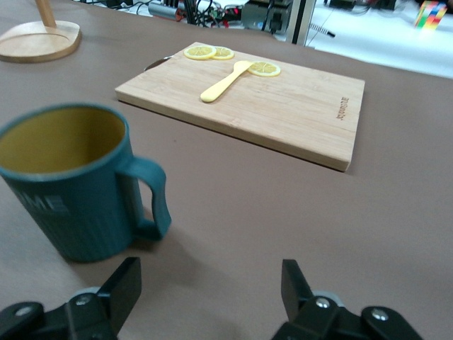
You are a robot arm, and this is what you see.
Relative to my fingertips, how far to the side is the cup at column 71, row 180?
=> left by 3.0 in
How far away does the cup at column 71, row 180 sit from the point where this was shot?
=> 6.0 in
